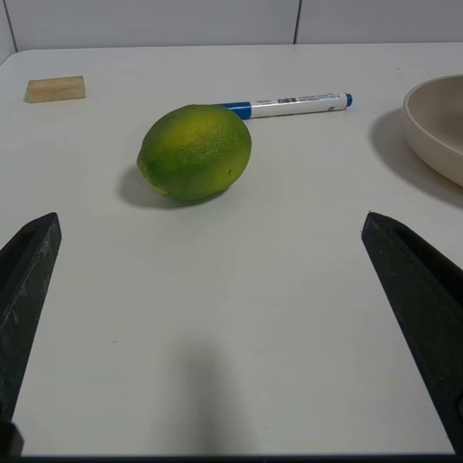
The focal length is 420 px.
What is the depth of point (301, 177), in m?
0.347
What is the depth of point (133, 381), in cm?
22.1
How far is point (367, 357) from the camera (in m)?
0.227
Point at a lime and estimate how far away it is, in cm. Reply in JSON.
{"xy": [195, 152], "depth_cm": 28.5}
